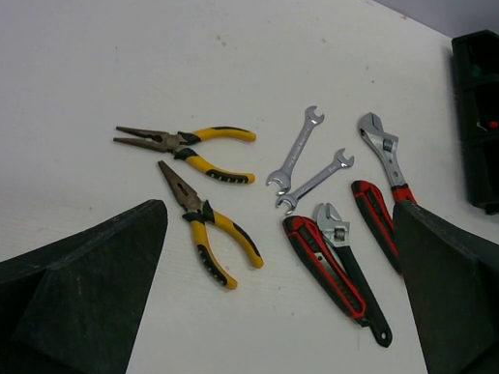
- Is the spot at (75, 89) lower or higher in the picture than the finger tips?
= higher
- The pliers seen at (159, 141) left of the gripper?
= yes
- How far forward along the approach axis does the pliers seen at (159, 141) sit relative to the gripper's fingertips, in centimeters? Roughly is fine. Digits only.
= 21
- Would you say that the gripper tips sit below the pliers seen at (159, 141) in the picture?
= yes
